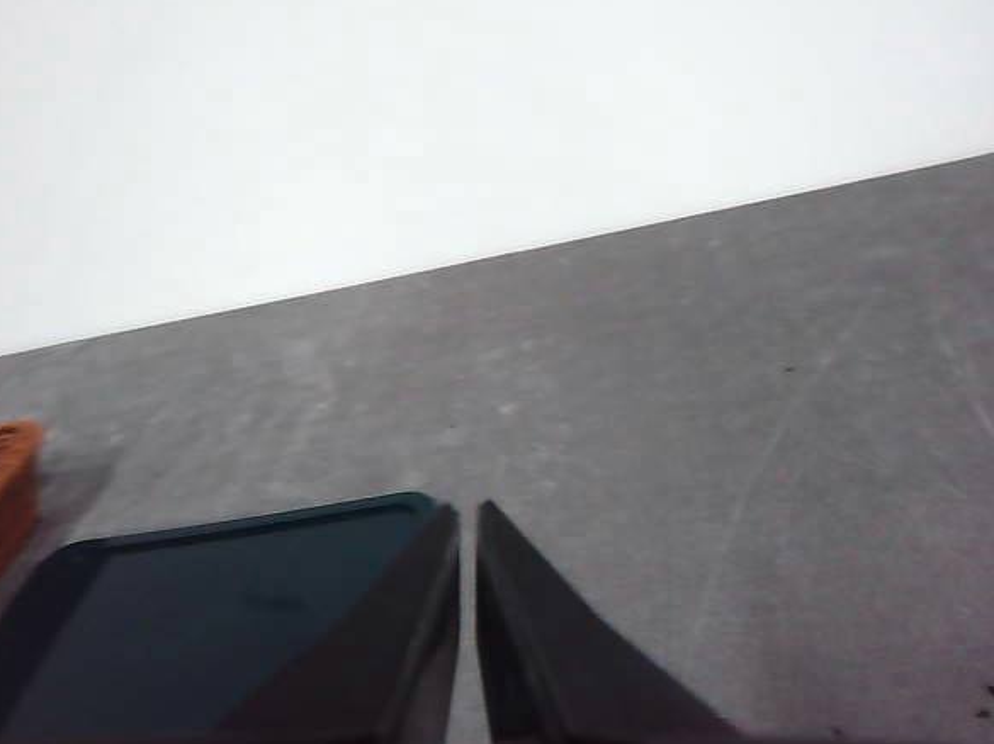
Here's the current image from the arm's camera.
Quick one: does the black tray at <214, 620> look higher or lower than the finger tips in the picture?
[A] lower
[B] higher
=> [A]
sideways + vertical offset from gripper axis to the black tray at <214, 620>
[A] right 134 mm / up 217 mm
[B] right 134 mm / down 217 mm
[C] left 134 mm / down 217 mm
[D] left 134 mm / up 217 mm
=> [C]
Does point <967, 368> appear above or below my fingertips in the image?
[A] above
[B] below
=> [A]
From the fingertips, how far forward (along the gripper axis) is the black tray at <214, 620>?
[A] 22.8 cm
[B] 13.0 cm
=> [A]
